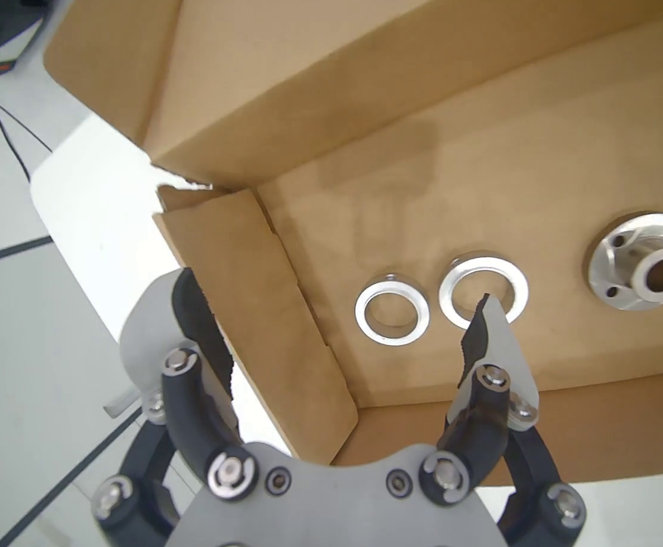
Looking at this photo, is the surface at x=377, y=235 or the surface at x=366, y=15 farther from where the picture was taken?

The surface at x=377, y=235

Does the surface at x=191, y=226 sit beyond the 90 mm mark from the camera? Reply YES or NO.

YES

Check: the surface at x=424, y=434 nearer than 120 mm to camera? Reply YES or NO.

NO

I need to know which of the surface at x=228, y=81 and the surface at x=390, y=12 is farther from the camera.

The surface at x=228, y=81

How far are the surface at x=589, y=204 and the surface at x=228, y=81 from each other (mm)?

191 mm

